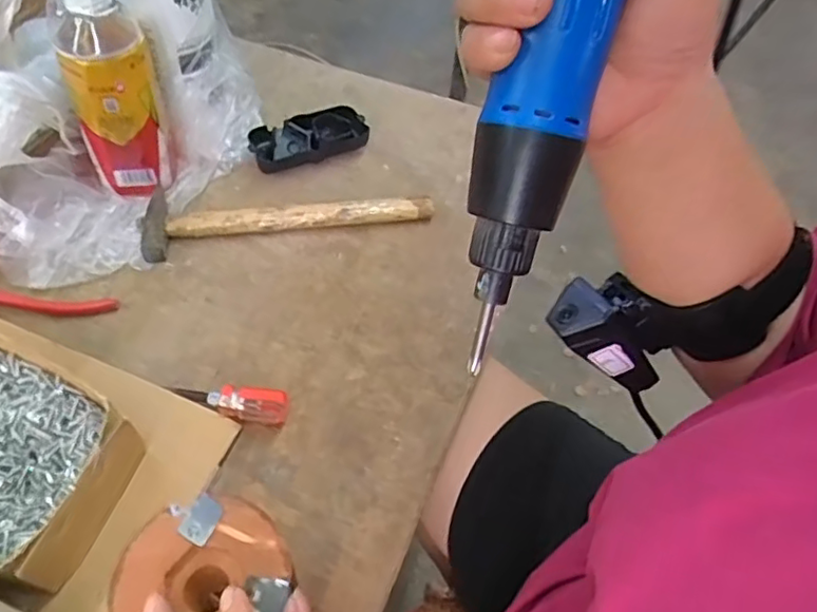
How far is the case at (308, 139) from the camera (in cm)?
59.4
